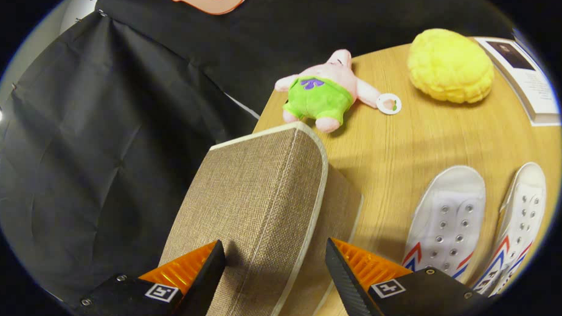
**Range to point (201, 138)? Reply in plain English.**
Point (201, 138) has a depth from the camera of 87.4 cm.

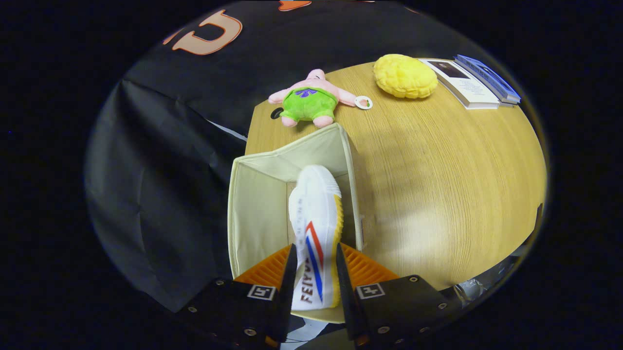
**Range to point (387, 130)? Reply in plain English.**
Point (387, 130) has a depth from the camera of 28.7 cm.

